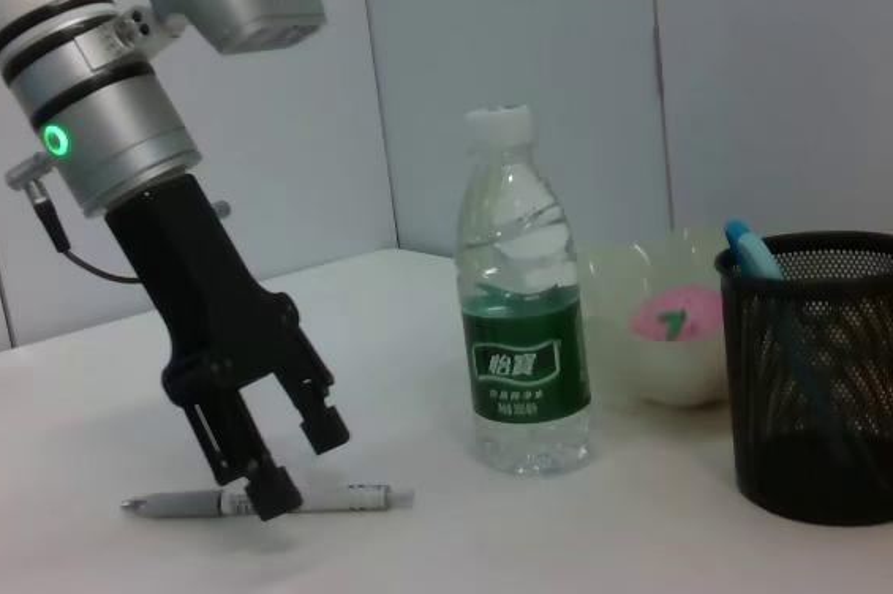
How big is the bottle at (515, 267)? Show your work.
Physical span ≈ 17.7 cm
Edge pixels: (499, 109), (538, 474)
Span in the image = √((538 - 499)² + (474 - 109)²) = 367 px
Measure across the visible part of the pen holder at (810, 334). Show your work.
Physical span ≈ 12.6 cm
Edge pixels: (804, 234), (804, 520)
Span in the image = 520 - 234 = 286 px
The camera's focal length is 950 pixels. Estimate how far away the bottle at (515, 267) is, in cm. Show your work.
Distance = focal length × physical span / span in the image = 950 × 17.7 / 367 = 45.8 cm
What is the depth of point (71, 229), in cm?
86.7
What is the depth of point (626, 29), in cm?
70.4
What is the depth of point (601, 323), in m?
0.497
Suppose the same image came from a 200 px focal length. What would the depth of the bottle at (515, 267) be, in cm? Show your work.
Distance = focal length × physical span / span in the image = 200 × 17.7 / 367 = 9.6 cm
